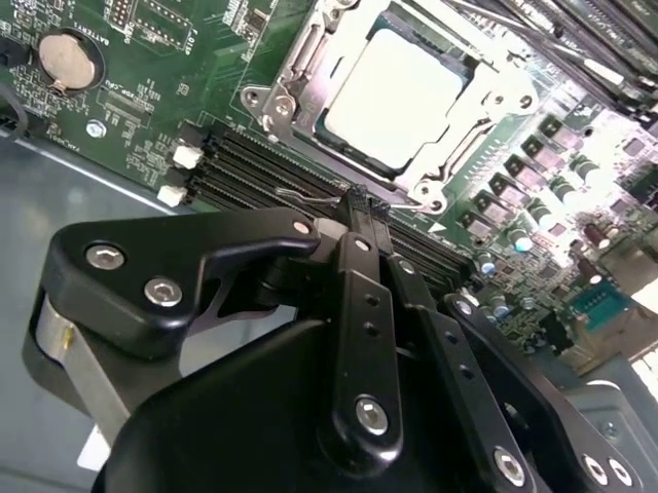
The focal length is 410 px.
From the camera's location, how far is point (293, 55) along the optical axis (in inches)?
5.89

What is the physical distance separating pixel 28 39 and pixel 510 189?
0.202 metres

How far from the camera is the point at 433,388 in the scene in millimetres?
81

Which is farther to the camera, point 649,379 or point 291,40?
point 649,379

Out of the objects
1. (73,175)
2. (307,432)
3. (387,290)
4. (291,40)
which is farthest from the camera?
(73,175)

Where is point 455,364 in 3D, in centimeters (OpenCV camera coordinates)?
(2.6, 2.5, 8.4)

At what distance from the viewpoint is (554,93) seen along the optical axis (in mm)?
159

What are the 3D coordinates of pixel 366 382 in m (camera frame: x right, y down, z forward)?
(0.007, 0.023, 0.068)

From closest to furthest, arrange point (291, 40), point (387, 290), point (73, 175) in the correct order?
point (387, 290)
point (291, 40)
point (73, 175)

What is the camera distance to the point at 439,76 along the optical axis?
0.150 metres

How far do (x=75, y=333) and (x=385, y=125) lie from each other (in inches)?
5.05

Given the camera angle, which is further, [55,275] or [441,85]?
[441,85]

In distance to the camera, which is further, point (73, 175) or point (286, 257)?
point (73, 175)

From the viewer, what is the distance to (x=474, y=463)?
0.063 meters

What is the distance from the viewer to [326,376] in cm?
7.1

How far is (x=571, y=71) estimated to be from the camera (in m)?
0.152

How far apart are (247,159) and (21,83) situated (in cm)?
9.5

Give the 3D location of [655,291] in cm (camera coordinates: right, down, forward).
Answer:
(14.5, 2.1, 17.8)

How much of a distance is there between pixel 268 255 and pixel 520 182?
0.125 metres

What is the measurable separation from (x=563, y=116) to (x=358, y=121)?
0.084 meters

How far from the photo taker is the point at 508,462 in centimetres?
6.5

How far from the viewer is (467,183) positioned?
0.182 meters

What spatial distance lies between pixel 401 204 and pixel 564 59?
0.084 m
